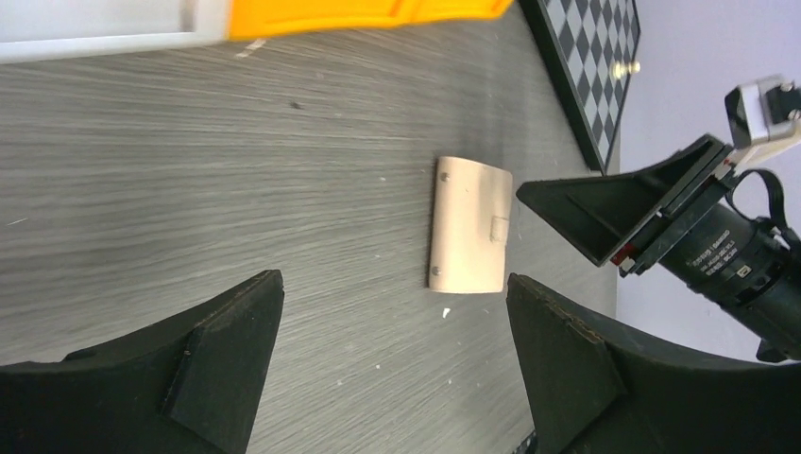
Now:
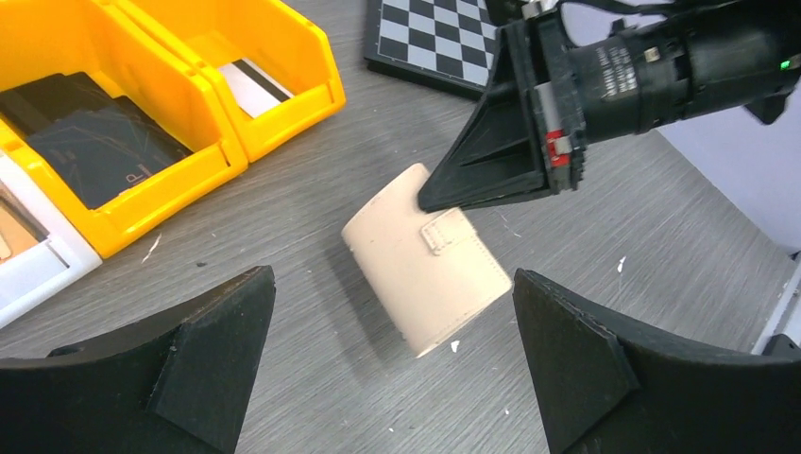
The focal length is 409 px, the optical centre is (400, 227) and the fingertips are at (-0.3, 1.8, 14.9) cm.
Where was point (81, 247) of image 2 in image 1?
[219, 14]
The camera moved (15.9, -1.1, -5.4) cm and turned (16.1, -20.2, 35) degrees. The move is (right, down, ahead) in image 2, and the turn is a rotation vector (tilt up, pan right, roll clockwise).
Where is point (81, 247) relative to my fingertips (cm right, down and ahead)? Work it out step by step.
Match in image 1: (219, 14)
Lens distortion: small
Corrected for the turn = (219, 14) rotated by (-16.1, 20.2, -35) degrees = (331, 230)
Shift in x = 331 - 81 = 250 px
Pixels from centre = 331 - 400 = -69 px
Depth = (focal length × move right - pixels from centre × move ahead) / shift = (409 × 15.9 - (-69) × (-5.4)) / 250 = (6503.1 - 372.6) / 250 = 6130.5 / 250 = 24.5 cm
Right of the camera ≈ -19.4 cm
Down from the camera ≈ 1.2 cm
Offset = (right, down, depth) - fingertips = (-19.4, 1.2, 24.5) - (-0.3, 1.8, 14.9) = (-19.1, -0.6, 9.6) cm
Between the fingers? no
